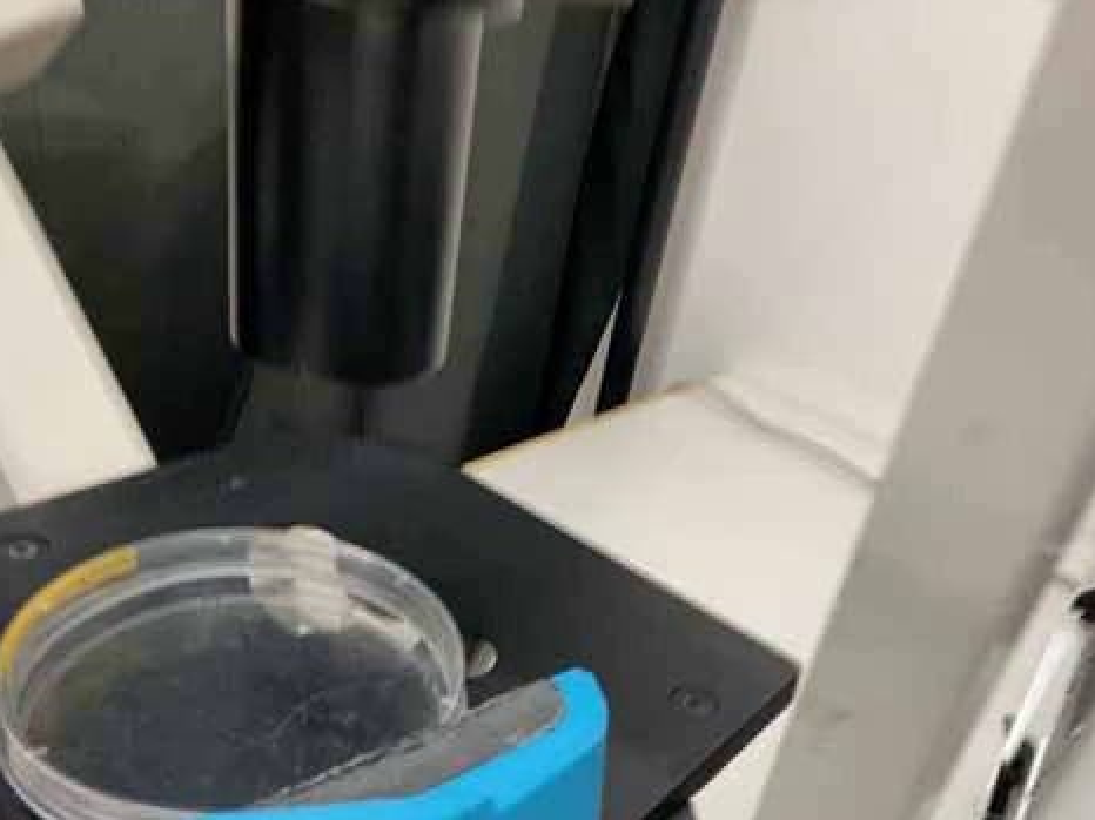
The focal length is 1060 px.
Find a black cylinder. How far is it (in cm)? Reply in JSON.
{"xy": [353, 88], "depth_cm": 18.0}
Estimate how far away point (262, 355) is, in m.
0.211
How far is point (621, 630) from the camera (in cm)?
30.1
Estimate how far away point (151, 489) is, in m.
0.310
